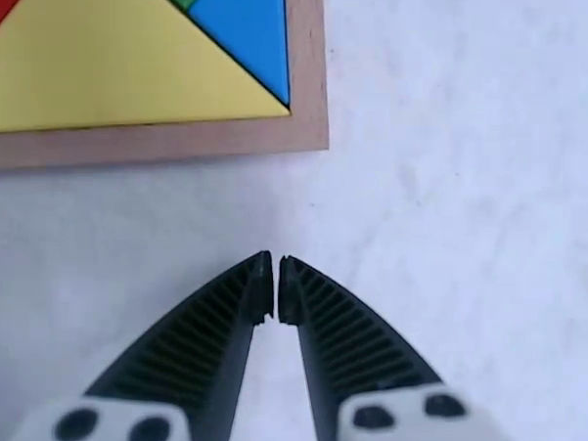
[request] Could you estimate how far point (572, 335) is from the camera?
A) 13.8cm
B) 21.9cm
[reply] A
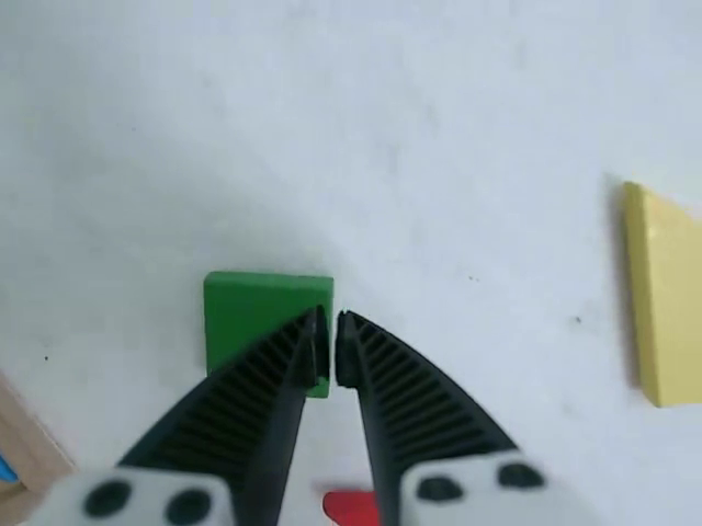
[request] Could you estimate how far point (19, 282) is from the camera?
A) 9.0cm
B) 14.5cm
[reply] B
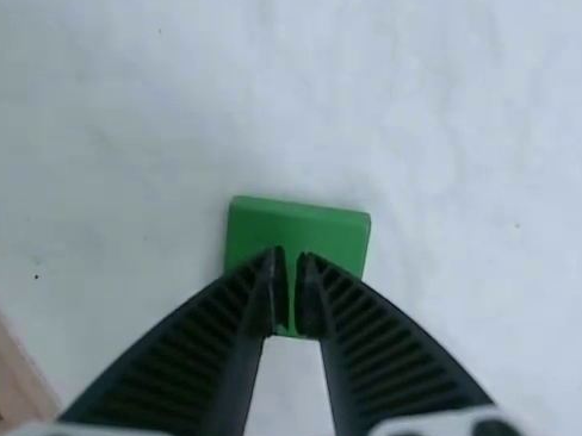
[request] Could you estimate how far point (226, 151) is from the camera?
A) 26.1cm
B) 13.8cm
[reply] B
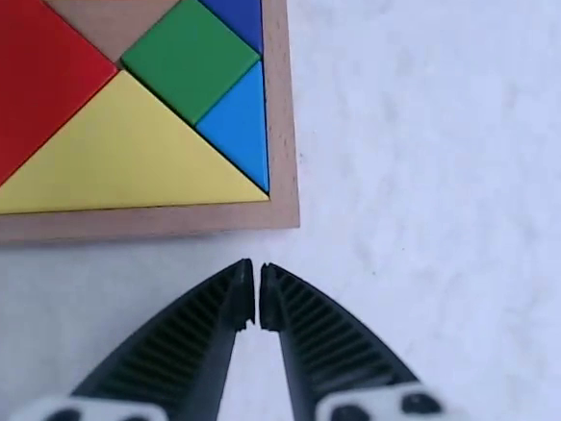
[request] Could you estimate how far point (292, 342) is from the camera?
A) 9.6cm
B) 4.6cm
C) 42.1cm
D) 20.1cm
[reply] A
